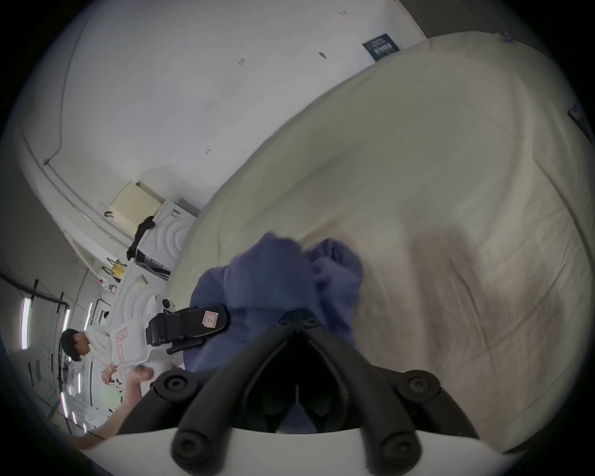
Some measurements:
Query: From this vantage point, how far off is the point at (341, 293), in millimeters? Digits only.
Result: 123
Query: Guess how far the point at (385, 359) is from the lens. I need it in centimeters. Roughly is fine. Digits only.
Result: 9
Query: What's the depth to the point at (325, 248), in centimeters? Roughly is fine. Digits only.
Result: 16
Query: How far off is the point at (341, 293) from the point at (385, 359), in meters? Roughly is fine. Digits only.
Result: 0.06
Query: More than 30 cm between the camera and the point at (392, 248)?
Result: nope
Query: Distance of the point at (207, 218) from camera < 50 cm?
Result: nope
